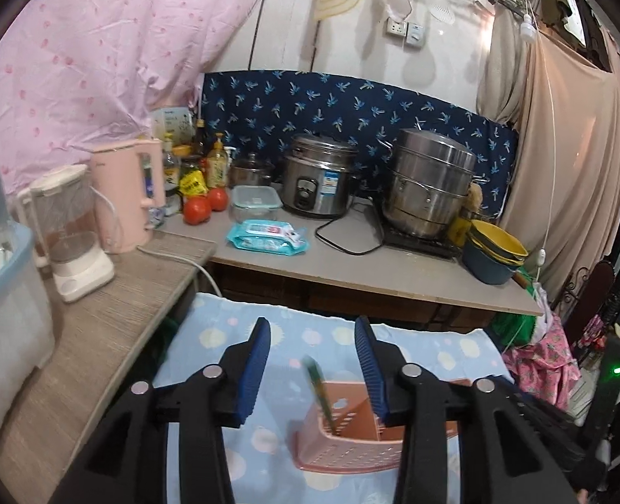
Quick one: depth of the surface at (116, 287)? Answer in a sentence.
Answer:
It's 15in away.
I need to know which of the surface at (158, 317) and the surface at (266, 250) is farther from the camera. Answer in a sentence.
Answer:
I'd go with the surface at (266, 250).
How far is the surface at (181, 184) from the surface at (465, 301)? Tell me briefly.
Answer:
~38in
Need the closer of the surface at (399, 71) and the surface at (465, 301) to the camera. Answer in a sentence.
Answer:
That would be the surface at (465, 301).
Can you tell how far the surface at (361, 205) is from the camera? Tell me briefly.
Answer:
Estimated at 43in.
Depth of the surface at (181, 184) from the viewer? Tell me briefly.
Answer:
Roughly 31in from the viewpoint.
How far would I have to move to get from the surface at (116, 287) to the surface at (399, 71) in a straight line? Answer in a sentence.
Answer:
That's roughly 50in.
